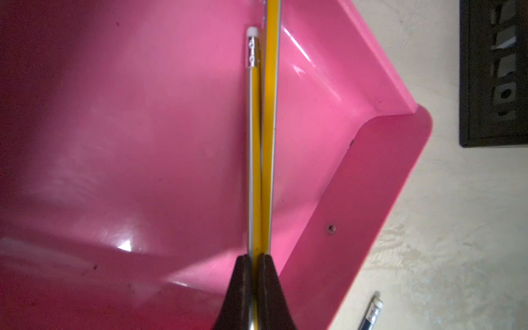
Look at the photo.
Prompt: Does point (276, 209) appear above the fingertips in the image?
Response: Yes

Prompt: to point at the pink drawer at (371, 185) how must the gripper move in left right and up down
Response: Right 66 mm, up 28 mm

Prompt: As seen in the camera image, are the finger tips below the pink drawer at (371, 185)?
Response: Yes

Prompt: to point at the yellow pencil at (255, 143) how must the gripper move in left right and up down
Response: Left 1 mm, up 56 mm

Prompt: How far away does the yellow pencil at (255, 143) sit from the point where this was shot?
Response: Around 87 mm

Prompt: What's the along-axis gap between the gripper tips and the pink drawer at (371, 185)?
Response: Around 27 mm

